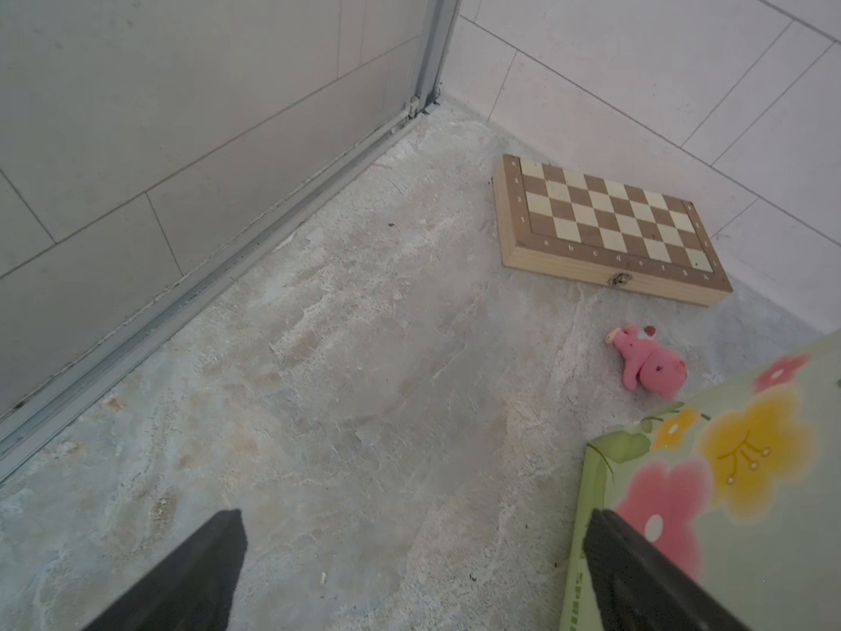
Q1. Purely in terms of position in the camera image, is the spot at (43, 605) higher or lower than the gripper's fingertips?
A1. lower

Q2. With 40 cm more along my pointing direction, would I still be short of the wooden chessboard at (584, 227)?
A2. no

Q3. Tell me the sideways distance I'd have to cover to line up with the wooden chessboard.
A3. 17.1 cm to the right

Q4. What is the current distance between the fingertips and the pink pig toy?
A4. 29.8 cm

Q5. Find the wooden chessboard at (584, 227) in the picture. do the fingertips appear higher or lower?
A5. lower

